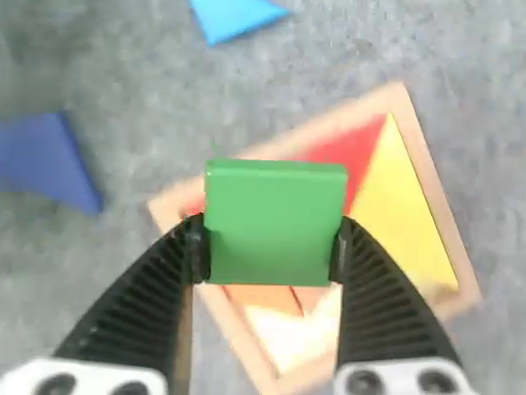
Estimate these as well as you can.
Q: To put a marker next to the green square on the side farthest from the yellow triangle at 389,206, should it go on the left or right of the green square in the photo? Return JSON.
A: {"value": "left"}
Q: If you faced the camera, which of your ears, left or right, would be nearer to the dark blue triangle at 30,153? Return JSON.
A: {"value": "right"}
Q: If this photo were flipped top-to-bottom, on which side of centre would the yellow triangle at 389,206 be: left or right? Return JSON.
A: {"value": "right"}
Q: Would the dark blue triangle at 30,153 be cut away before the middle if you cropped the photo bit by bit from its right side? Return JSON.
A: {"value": "no"}
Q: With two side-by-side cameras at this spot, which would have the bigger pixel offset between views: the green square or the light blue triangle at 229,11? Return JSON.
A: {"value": "the green square"}
